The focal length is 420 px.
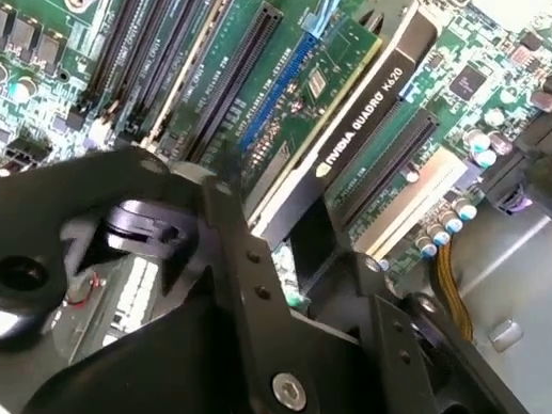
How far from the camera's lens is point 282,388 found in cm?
6.4

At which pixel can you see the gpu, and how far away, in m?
(359, 124), 0.119 m

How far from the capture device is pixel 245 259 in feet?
0.291

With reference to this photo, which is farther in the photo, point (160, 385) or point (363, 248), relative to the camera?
point (363, 248)

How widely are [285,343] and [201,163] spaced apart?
0.135 metres

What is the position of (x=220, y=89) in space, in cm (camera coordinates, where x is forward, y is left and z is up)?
(17.6, 2.3, 5.0)

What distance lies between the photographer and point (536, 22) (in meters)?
0.171

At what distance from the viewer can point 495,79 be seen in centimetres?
18.2

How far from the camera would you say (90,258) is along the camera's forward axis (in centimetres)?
9.3

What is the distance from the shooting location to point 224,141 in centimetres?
19.0

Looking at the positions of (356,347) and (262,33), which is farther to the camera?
(262,33)

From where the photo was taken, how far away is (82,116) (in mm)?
165

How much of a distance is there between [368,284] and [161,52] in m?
0.121

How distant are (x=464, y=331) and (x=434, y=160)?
7.6 cm

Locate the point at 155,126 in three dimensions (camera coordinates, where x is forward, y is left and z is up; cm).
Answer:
(17.9, 5.2, 3.5)

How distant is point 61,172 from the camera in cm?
8.4

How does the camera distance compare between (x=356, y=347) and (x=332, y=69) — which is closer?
(x=356, y=347)

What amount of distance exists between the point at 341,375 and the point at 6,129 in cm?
18.1
